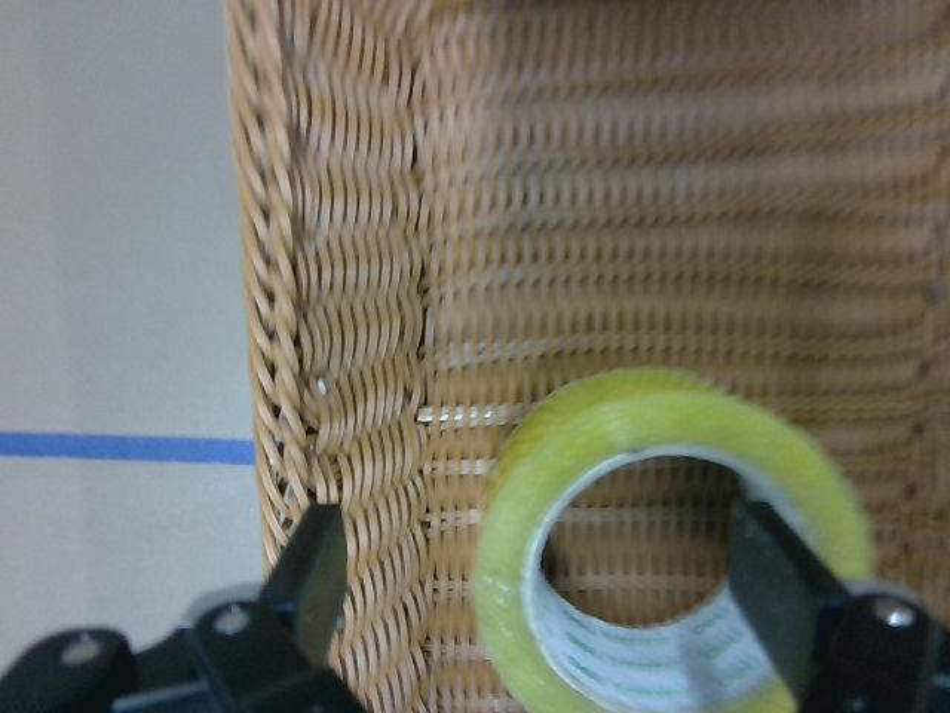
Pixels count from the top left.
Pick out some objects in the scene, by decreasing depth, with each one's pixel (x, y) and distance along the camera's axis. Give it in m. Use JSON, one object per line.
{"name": "brown wicker basket", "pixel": [457, 214], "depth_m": 0.241}
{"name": "yellow tape roll", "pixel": [551, 655], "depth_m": 0.206}

